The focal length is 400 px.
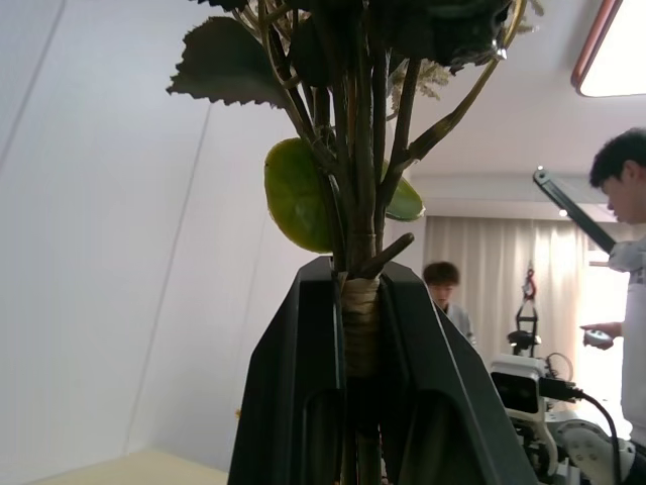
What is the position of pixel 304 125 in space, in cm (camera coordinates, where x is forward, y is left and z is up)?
(9.3, 0.4, 2.7)

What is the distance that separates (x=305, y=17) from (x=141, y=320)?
715mm

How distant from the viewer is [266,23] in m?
0.09

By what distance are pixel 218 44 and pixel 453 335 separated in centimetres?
9.1

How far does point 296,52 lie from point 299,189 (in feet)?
0.10

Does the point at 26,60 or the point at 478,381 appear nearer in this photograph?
the point at 478,381

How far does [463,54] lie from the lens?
0.223ft

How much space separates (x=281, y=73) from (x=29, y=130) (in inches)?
21.74

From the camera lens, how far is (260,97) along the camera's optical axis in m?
0.10

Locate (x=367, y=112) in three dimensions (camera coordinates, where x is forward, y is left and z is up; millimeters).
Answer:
(80, -9, 26)

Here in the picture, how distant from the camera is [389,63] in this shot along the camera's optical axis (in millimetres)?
81

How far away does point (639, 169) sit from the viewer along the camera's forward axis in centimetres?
106.1

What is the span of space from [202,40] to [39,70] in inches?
21.64

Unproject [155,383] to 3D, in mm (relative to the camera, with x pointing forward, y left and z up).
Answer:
(744, 312, -263)

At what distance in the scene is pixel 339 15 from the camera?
76mm

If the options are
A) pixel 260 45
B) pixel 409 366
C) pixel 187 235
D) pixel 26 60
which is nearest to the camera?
pixel 409 366

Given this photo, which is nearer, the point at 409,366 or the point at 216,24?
the point at 409,366

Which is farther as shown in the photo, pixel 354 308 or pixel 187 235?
pixel 187 235

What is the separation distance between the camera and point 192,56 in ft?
0.34

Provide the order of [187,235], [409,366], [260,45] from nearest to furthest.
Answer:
[409,366] < [260,45] < [187,235]

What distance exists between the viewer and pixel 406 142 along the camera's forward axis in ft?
0.28

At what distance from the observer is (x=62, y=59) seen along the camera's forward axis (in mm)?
527

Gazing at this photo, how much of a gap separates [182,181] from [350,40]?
73.9 centimetres
